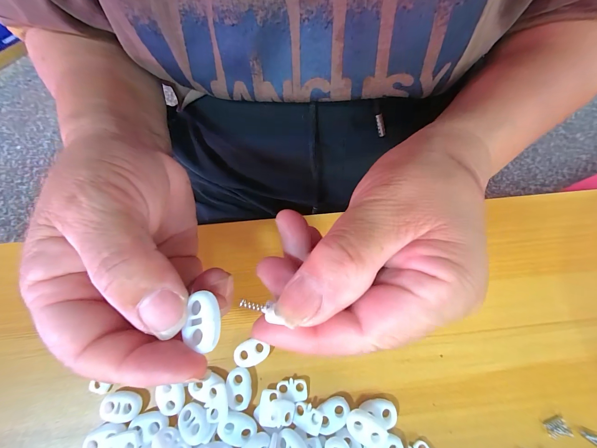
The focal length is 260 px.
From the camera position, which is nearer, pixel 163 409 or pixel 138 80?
pixel 163 409

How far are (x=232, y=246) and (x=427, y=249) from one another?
133 mm

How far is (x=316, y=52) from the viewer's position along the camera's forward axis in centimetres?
16.4

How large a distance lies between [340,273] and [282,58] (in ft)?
0.49

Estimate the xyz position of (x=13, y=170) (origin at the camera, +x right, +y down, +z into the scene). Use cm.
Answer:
(-91.2, -17.3, 83.1)

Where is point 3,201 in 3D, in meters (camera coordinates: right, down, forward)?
(-0.910, -0.068, 0.802)

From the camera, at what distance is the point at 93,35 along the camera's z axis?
195 mm

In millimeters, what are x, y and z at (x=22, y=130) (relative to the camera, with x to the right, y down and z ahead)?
(-940, -320, 885)

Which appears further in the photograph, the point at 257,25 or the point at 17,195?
the point at 17,195

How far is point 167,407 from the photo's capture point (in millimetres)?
151

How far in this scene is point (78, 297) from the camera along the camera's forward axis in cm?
9.8

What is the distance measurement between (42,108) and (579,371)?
55.22 inches

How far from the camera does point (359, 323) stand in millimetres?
89

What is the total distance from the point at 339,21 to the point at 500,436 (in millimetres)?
260

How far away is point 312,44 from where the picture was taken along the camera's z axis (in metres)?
0.16

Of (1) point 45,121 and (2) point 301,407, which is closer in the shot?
(2) point 301,407

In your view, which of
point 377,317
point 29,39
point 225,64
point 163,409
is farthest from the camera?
point 29,39

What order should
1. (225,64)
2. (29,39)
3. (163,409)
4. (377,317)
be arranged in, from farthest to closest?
(29,39)
(225,64)
(163,409)
(377,317)

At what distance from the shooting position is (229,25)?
15.2 centimetres

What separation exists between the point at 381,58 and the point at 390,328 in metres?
0.15

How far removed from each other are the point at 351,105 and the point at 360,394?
0.20m

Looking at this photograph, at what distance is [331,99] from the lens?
0.18 metres

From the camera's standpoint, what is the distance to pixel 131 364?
85 millimetres
